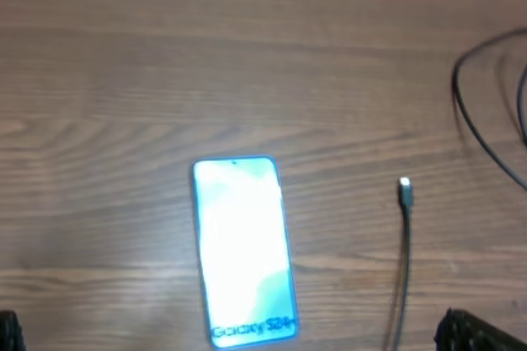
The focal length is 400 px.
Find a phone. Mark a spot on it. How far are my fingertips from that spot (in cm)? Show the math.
Where the fingertips would meet: at (213, 333), depth: about 9.5 cm
Phone: at (243, 234), depth: about 34.3 cm
Ahead = object depth - fingertip depth = 34.3 - 9.5 = 24.8 cm
Right of the fingertips: about 2.2 cm
Down from the fingertips: about 0.3 cm
Straight-line distance = sqrt(ahead^2 + right^2 + down^2) = sqrt(24.8^2 + 2.2^2 + 0.3^2) = 24.9 cm
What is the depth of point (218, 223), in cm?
34.1
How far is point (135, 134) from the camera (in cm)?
35.2
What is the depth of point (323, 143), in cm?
38.7
